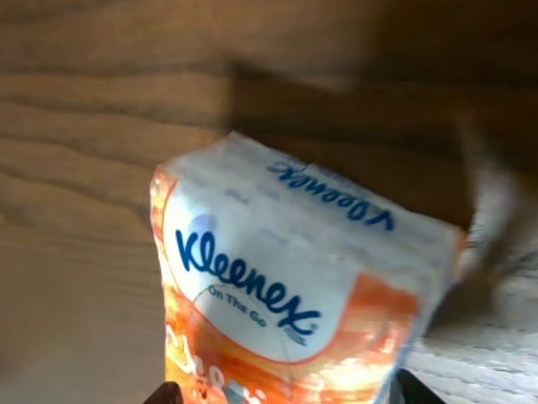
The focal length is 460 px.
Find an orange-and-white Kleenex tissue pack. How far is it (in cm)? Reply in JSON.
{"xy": [308, 269], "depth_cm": 7.3}
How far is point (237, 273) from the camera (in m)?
0.078
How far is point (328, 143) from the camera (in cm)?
9.0
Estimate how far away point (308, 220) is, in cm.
7.7
